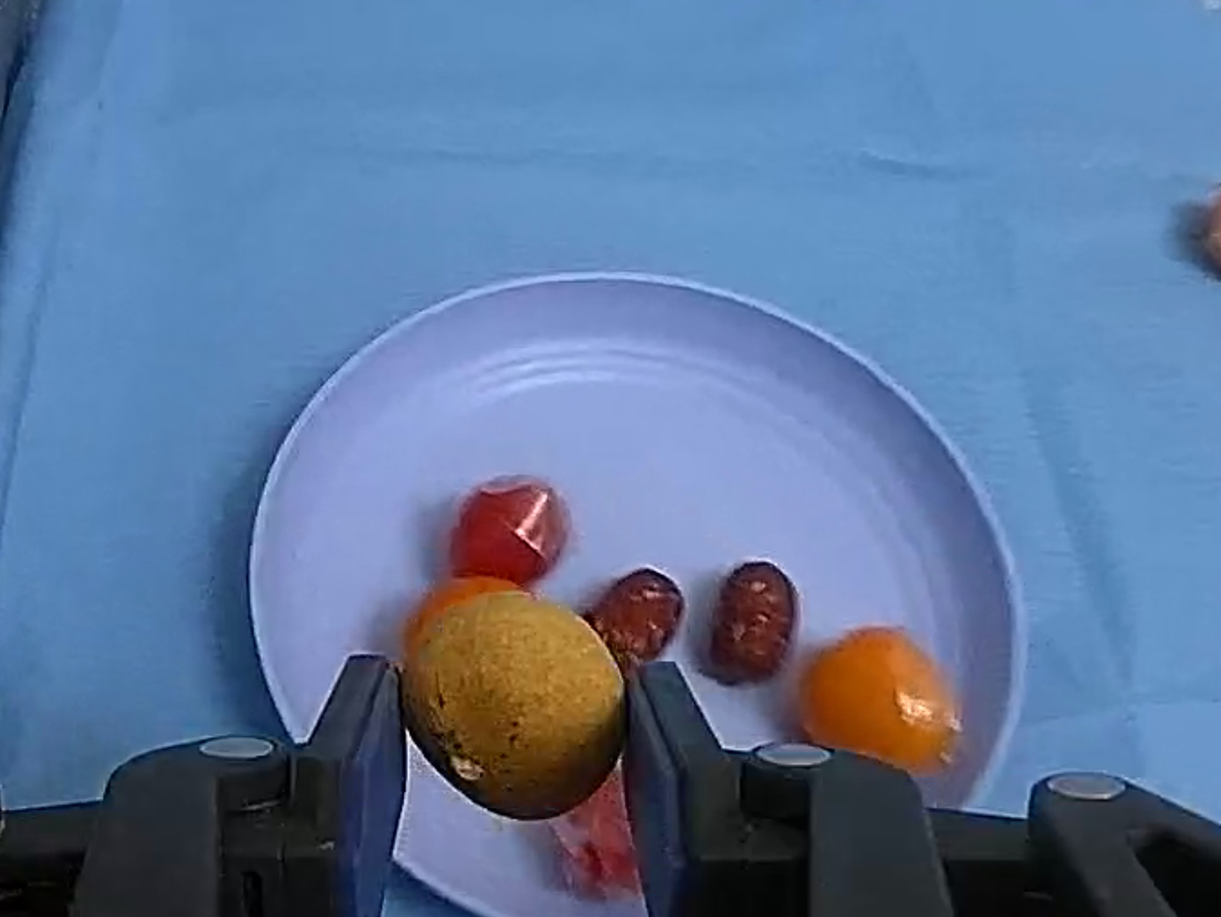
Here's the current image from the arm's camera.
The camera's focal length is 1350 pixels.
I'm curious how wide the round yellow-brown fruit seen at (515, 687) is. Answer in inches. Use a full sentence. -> To grasp the round yellow-brown fruit seen at (515, 687), the gripper must open about 0.9 in.
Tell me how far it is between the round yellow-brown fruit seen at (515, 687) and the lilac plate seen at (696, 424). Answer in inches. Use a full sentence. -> The distance from the round yellow-brown fruit seen at (515, 687) to the lilac plate seen at (696, 424) is 10.1 in.
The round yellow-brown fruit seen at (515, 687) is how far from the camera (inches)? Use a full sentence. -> The photo places the round yellow-brown fruit seen at (515, 687) at a depth of 5.3 in.
